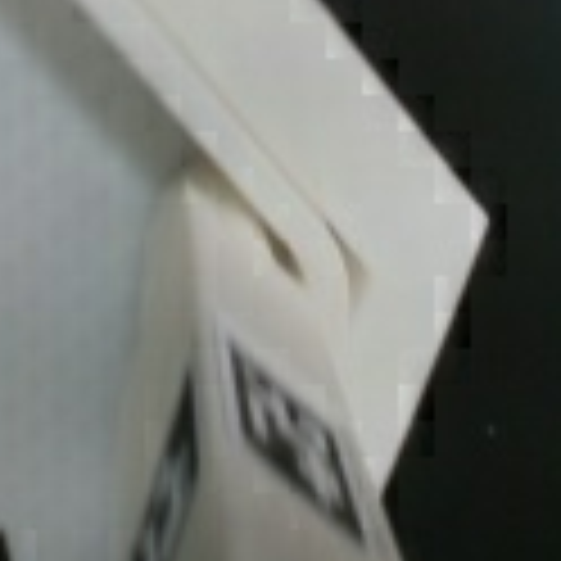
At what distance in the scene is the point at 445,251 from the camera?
16.6cm

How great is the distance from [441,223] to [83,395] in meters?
0.093

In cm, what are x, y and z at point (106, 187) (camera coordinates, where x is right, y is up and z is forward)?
(-4.3, 1.3, 17.5)

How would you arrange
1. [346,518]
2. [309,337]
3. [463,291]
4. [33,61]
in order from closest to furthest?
[346,518], [309,337], [33,61], [463,291]

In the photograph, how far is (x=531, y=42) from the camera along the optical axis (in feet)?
0.624

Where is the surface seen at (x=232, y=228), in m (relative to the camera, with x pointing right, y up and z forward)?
(-0.010, 0.006, 0.156)

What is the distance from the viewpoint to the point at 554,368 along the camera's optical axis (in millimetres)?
210

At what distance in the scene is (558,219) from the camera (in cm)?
20.2

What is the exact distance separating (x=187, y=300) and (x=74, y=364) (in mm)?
66

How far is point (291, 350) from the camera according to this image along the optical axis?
0.439ft

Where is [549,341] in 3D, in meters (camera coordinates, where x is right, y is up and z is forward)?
(0.077, -0.010, 0.208)

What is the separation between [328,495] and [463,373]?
0.109m

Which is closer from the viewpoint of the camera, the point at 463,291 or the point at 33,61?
the point at 33,61

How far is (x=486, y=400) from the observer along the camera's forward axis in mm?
208

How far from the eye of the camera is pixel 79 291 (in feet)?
0.586

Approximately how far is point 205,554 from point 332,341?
81mm

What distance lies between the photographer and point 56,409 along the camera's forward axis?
0.602 ft

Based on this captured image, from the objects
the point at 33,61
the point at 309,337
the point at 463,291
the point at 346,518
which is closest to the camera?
the point at 346,518

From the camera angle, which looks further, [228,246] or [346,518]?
[228,246]

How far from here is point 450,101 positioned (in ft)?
0.621

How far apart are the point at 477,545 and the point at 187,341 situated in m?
0.128

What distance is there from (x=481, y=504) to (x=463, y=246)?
0.065 metres
